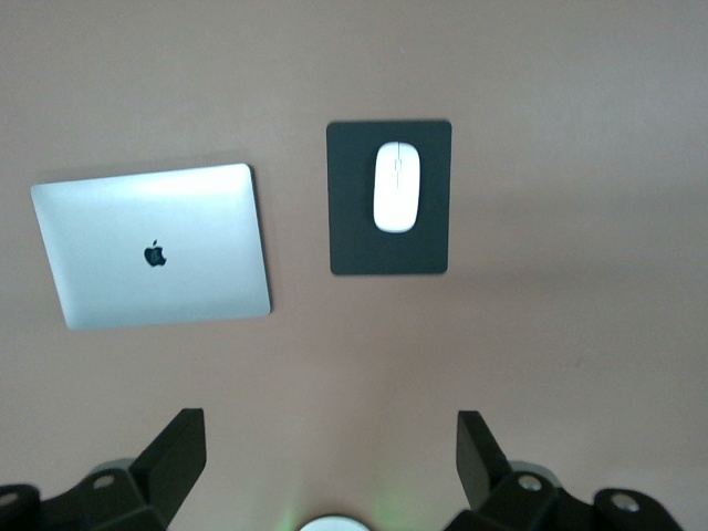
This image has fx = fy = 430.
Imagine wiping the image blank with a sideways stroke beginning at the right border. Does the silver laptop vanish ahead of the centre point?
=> no
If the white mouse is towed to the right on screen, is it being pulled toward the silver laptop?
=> no
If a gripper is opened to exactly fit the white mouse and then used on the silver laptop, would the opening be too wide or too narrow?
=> too narrow
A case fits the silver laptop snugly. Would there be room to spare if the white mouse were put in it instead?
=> yes
